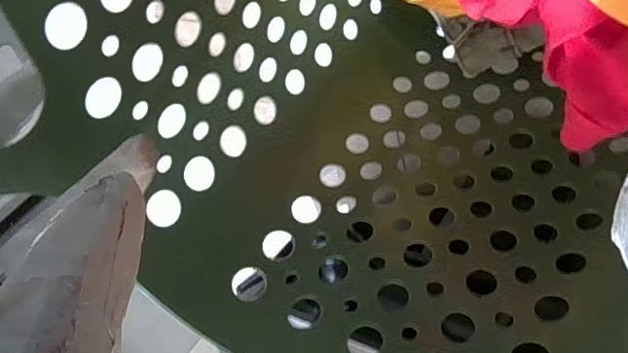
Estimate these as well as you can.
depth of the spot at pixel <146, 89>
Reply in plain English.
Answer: The spot at pixel <146, 89> sits about 0.335m away.
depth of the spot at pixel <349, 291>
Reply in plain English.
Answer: The spot at pixel <349, 291> sits about 0.355m away.
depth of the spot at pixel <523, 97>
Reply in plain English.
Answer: The spot at pixel <523, 97> sits about 0.425m away.
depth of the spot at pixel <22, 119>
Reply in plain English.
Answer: The spot at pixel <22, 119> sits about 0.289m away.
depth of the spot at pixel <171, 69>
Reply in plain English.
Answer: The spot at pixel <171, 69> sits about 0.345m away.
